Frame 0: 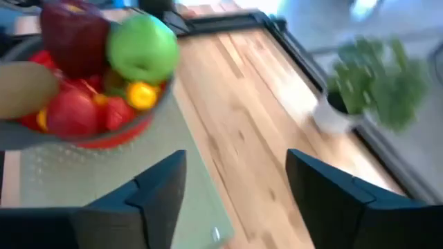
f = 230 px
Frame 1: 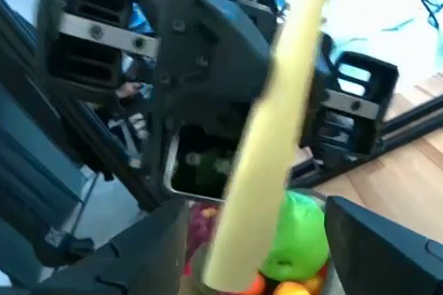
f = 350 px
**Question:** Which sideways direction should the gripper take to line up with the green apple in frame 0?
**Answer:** left

